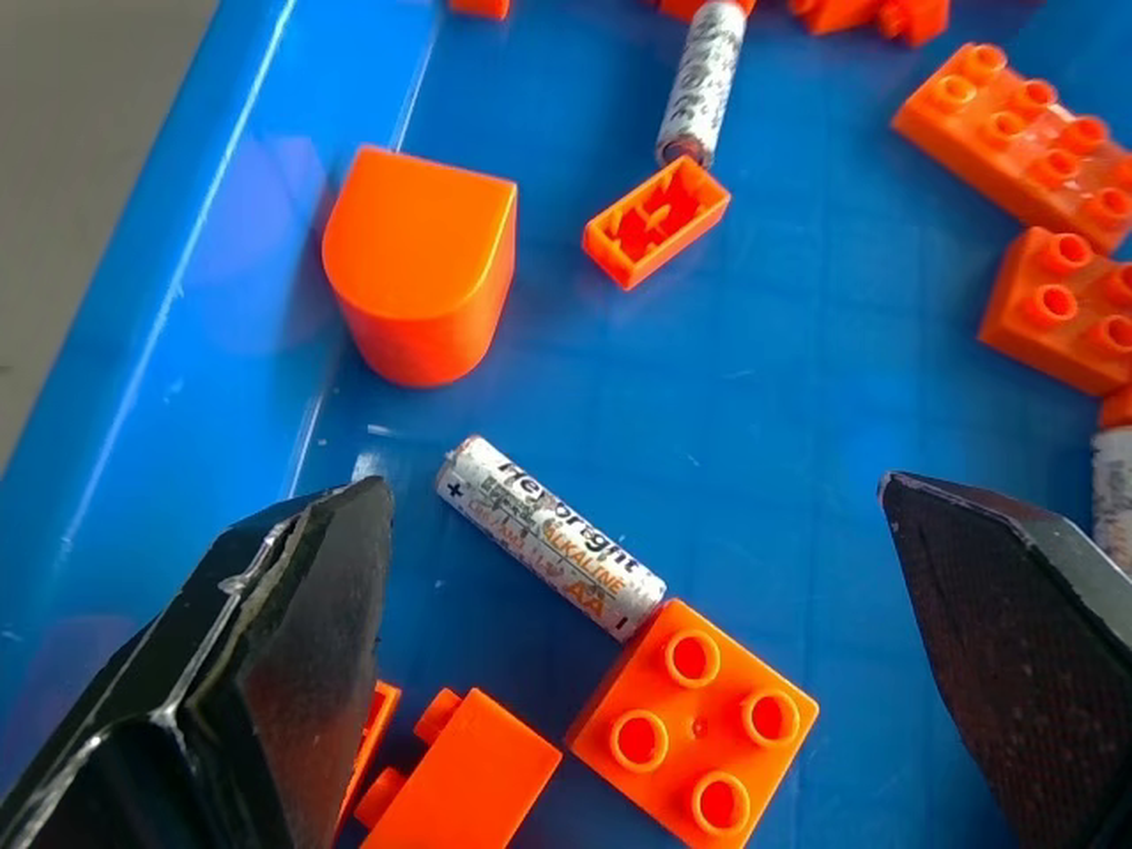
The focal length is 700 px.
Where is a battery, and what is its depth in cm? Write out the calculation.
Location: (549, 536)
Edges: (447, 456), (646, 615)
Size in pixels = √((646 - 447)² + (615 - 456)²) = 255 px
Real size ≈ 4.6 cm
Depth = focal length · real size / size in pixels = 700 · 4.6 / 255 = 12.6 cm
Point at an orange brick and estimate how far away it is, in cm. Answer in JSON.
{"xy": [696, 722], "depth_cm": 11.1}
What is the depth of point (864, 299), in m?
0.160
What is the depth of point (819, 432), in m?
0.149
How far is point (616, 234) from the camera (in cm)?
14.9
